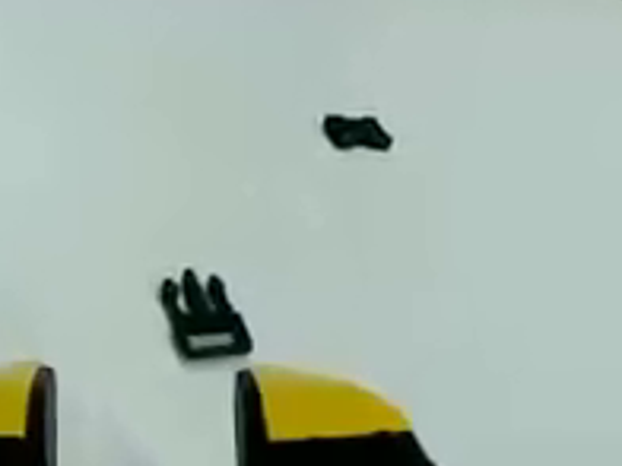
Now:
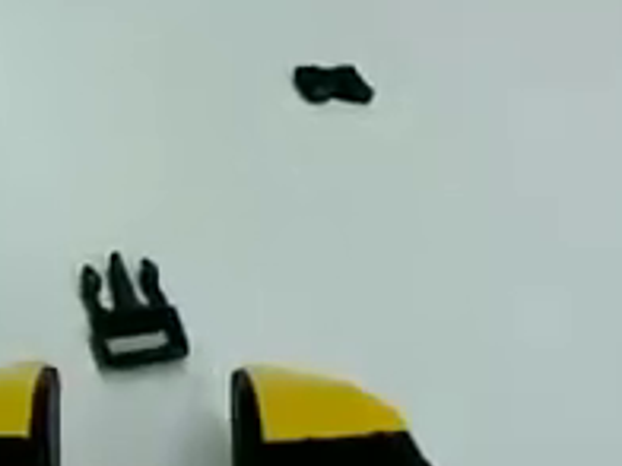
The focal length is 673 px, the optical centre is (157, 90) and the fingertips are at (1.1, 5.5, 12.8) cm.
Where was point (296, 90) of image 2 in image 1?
[325, 136]
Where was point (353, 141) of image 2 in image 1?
[375, 184]
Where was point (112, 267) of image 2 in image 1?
[186, 280]
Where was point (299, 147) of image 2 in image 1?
[325, 189]
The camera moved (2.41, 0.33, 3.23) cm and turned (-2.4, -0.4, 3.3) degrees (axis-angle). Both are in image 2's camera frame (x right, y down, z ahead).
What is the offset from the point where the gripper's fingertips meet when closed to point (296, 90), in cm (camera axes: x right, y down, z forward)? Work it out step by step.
Same point in image 1: (325, 136)
Lens distortion: too large to triangulate
Depth ≈ 26.2 cm
Right of the camera = (x − centre x) × depth / focal length = (296 − 157) × 26.2 / 673 = 5.4 cm
Down from the camera = (y − centre y) × depth / focal length = (90 − 90) × 26.2 / 673 = 0.0 cm
Offset = (right, down, depth) − fingertips = (5.4, 0.0, 26.2) − (1.1, 5.5, 12.8) = (4.3, -5.5, 13.4) cm
If I closed now, would that point be between the fingertips? no
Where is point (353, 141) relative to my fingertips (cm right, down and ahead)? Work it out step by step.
Same point in image 1: (375, 184)
Lens distortion: too large to triangulate
Depth ≈ 23.4 cm
Right of the camera ≈ 7.1 cm
Down from the camera ≈ 1.8 cm
Offset = (right, down, depth) − fingertips = (7.1, 1.8, 23.4) − (1.1, 5.5, 12.8) = (6.0, -3.7, 10.6) cm
If I closed now, would that point be between the fingertips? no
